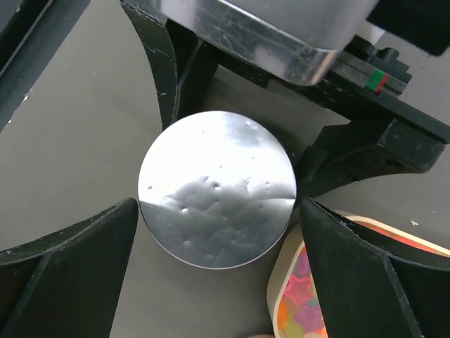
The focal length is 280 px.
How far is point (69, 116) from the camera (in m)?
0.207
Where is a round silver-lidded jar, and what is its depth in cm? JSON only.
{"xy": [218, 186], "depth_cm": 13.8}
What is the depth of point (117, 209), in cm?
12.9
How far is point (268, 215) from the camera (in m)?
0.138
